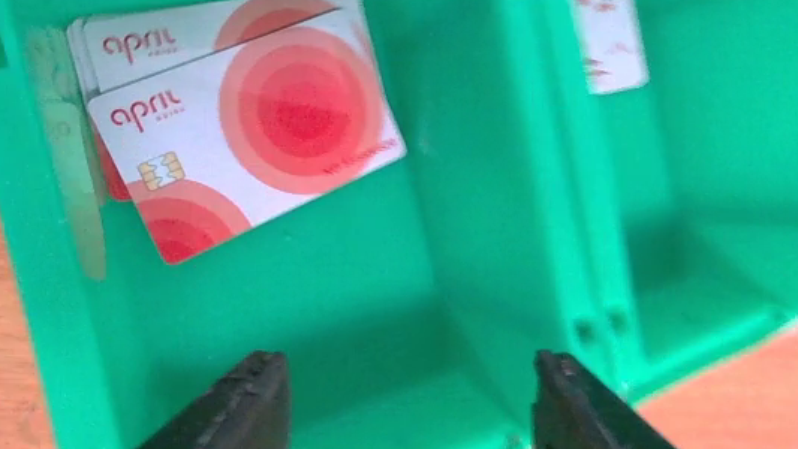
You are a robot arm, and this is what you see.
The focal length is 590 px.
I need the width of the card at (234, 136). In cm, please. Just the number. 5.4
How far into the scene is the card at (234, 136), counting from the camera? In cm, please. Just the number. 18.4
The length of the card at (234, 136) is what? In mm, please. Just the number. 88
